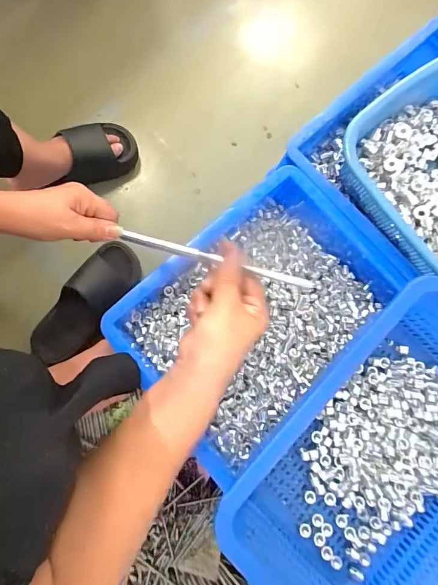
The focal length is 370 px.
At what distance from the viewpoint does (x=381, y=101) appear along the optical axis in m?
0.441

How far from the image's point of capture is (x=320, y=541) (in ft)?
1.456

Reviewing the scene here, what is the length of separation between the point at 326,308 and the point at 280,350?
0.080 meters

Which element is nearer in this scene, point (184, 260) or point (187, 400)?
point (187, 400)

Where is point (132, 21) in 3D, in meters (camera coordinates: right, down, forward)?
(-0.201, -0.631, 0.756)

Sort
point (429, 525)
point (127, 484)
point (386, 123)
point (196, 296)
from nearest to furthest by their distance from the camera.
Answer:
1. point (127, 484)
2. point (196, 296)
3. point (429, 525)
4. point (386, 123)

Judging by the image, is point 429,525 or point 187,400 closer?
point 187,400

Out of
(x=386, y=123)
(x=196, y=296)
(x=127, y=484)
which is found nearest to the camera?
(x=127, y=484)

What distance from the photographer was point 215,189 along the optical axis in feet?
2.492

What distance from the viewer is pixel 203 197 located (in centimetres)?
76.0

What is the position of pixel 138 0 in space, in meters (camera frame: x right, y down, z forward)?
(-0.186, -0.682, 0.754)

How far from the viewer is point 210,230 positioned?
1.443 feet

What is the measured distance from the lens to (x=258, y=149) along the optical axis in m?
0.788

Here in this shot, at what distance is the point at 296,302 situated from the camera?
1.624ft

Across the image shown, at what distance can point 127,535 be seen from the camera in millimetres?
297

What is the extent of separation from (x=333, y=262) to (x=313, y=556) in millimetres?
321

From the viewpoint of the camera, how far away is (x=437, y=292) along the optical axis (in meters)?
0.375

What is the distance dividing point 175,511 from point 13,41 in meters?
0.927

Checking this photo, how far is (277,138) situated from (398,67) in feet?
0.935

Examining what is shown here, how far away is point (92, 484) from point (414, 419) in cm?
33.4

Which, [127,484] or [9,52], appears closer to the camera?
[127,484]

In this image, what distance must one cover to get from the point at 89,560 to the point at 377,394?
12.64 inches

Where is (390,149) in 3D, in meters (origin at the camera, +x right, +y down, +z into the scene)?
(0.214, -0.188, 0.478)
